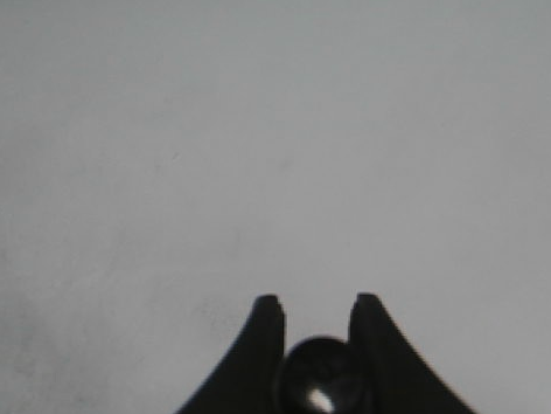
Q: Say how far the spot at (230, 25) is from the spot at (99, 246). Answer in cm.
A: Between the spot at (230, 25) and the spot at (99, 246), the distance is 20.0 centimeters.
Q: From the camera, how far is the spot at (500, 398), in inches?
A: The camera is separated from the spot at (500, 398) by 8.2 inches.
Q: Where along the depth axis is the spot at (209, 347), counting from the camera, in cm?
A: The spot at (209, 347) is at a depth of 25.3 centimeters.
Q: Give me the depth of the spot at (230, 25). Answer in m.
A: From the lens, the spot at (230, 25) is about 0.422 meters away.
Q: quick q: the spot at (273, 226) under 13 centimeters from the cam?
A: nope
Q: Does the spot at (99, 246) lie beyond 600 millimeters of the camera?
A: nope
